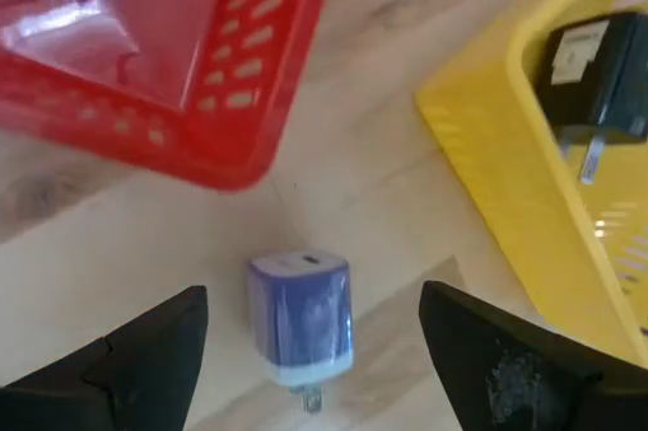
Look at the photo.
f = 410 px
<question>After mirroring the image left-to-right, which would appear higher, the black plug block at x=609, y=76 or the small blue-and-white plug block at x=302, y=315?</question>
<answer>the black plug block</answer>
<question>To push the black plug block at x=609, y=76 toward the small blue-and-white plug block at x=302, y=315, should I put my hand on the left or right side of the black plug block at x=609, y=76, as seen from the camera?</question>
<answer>right</answer>
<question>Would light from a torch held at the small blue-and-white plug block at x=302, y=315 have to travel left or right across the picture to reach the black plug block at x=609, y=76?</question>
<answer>right</answer>
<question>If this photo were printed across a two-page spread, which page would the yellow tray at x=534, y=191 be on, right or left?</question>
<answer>right</answer>
